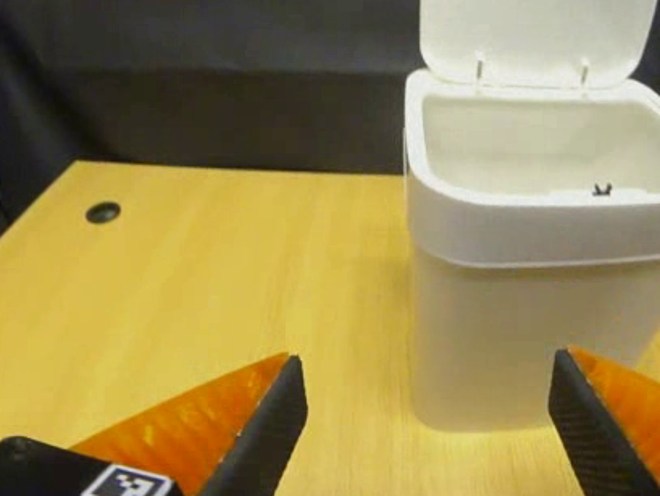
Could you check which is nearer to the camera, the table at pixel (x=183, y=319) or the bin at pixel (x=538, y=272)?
That would be the bin.
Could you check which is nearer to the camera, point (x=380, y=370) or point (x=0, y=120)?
That would be point (x=380, y=370).
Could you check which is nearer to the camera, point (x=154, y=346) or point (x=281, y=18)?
That would be point (x=154, y=346).
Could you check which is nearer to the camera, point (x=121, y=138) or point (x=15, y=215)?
That would be point (x=121, y=138).
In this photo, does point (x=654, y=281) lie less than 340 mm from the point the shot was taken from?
Yep.
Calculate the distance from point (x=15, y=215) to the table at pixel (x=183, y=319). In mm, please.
That's roughly 612 mm.
